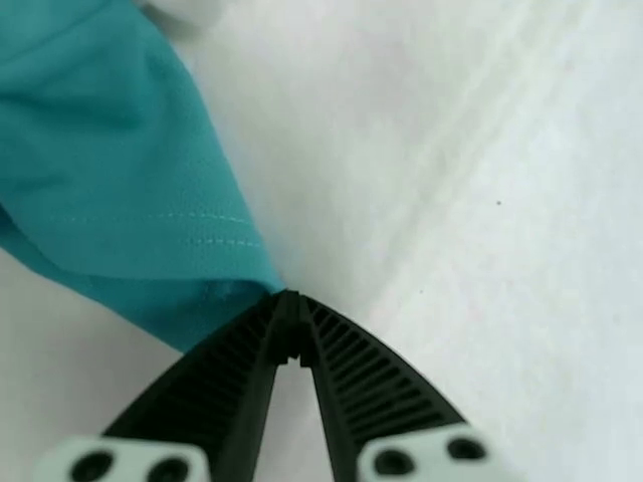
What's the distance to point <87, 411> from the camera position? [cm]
14.4
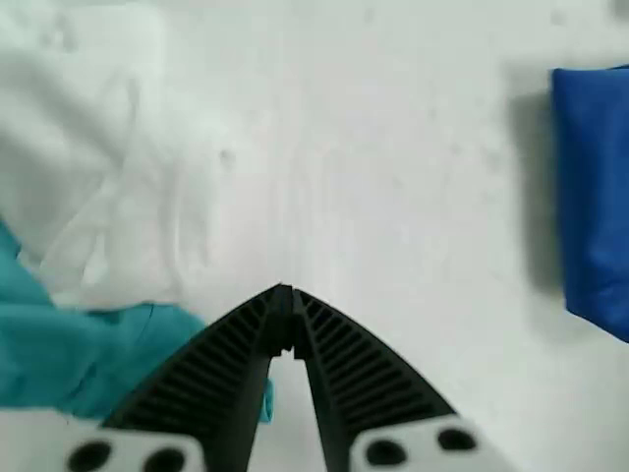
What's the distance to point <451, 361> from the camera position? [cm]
26.4
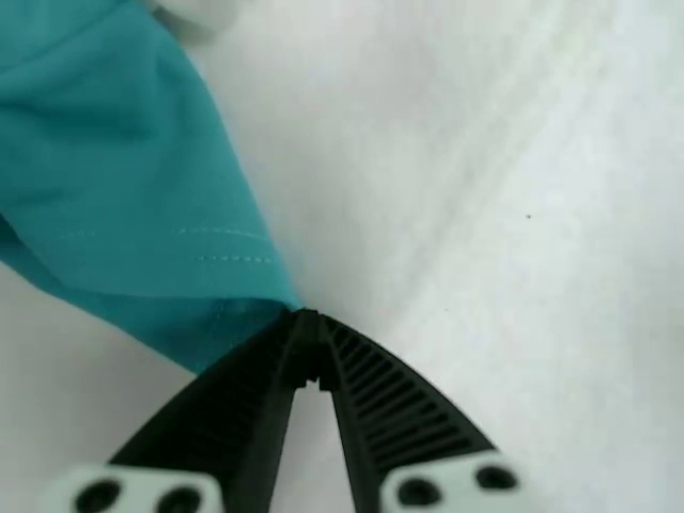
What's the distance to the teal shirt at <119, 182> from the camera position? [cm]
11.4
